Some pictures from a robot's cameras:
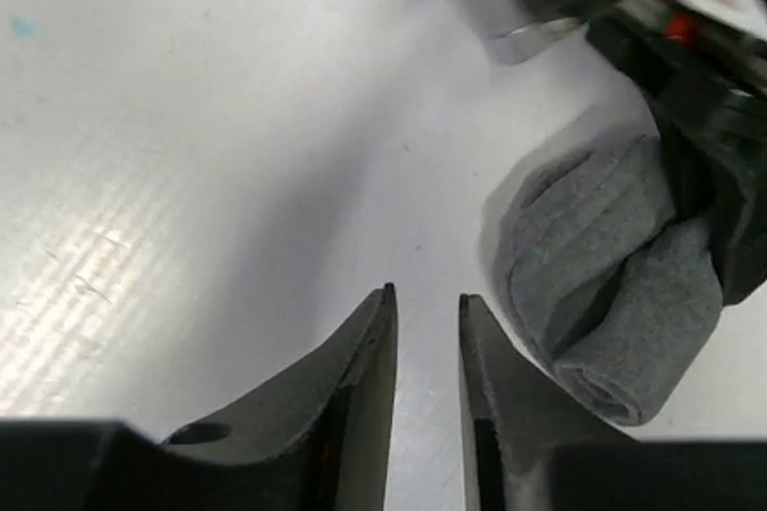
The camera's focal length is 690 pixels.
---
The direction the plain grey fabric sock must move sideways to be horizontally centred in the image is left.
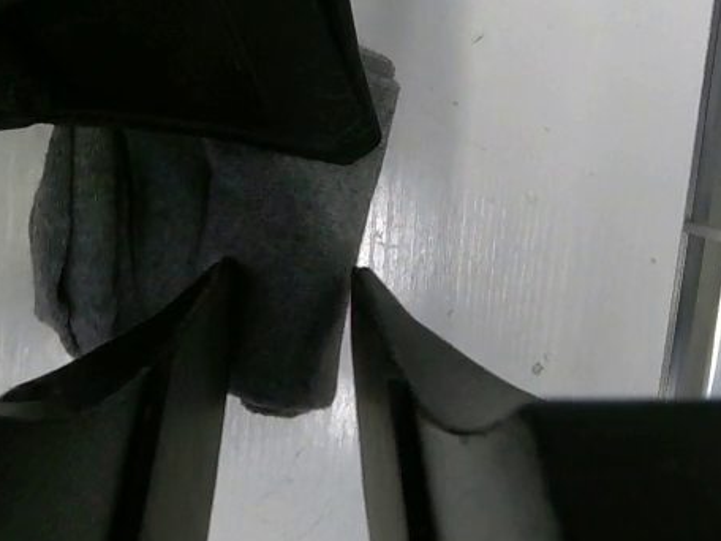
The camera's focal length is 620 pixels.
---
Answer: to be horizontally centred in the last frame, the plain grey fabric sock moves right.
